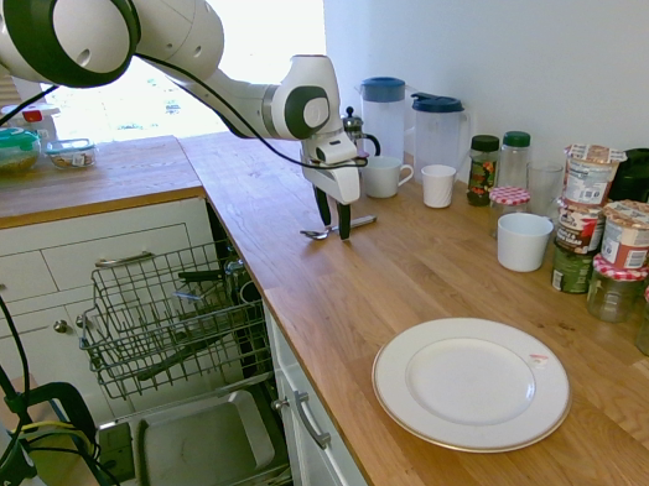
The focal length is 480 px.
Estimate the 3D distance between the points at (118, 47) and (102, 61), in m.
0.021
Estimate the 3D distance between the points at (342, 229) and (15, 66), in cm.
59.4
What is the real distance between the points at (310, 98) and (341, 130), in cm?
12.3
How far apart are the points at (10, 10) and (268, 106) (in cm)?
40.3
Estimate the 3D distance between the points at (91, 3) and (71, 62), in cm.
5.4
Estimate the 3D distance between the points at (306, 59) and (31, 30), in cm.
47.1
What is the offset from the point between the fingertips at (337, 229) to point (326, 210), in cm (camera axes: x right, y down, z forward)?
-2.6, -4.2, 1.0
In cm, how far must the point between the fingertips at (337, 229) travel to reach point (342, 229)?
5.7
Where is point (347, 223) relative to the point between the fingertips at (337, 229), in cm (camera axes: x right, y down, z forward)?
2.7, -0.5, -5.7
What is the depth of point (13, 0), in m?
0.397
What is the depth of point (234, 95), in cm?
80.3
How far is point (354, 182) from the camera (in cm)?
89.3
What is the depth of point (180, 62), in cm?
58.6
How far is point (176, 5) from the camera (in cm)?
54.1
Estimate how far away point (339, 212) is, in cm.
95.2
